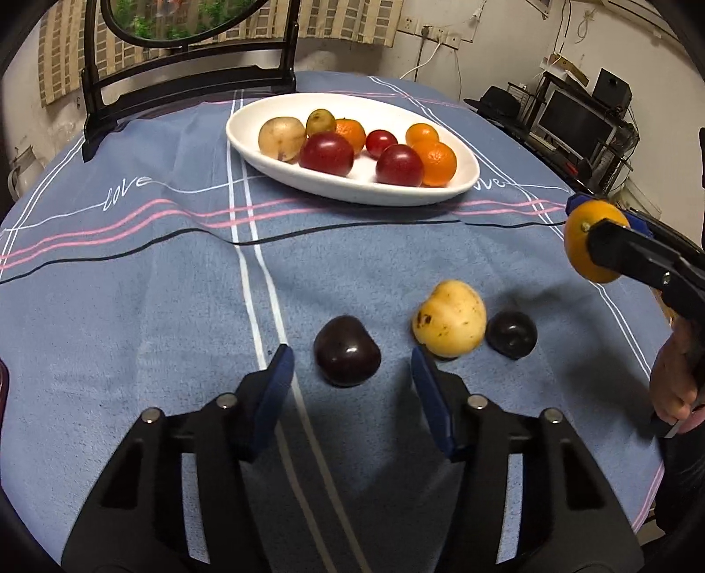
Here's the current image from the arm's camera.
Question: As seen in the photo, which lies farther from the camera: the point at [418, 494] or the plate at [352, 189]?
Answer: the plate at [352, 189]

Question: How long would a straight line from the yellow pear-like fruit at [450, 318] to the plate at [352, 189] be? Roughly is fine.
Answer: ~0.10 m

Question: Out of the smaller dark plum at [511, 333] and the point at [246, 72], which is closer in?
Answer: the smaller dark plum at [511, 333]

